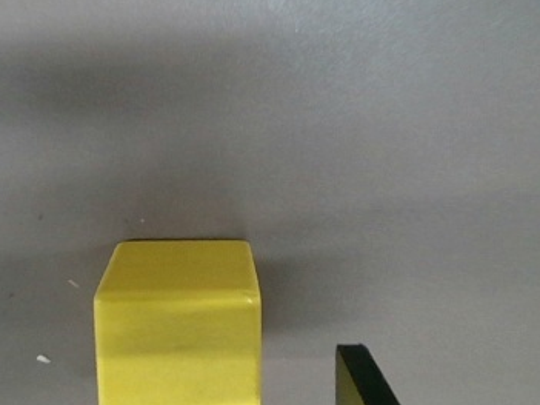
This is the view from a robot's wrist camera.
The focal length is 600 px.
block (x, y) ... <174, 341>
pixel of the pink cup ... not visible
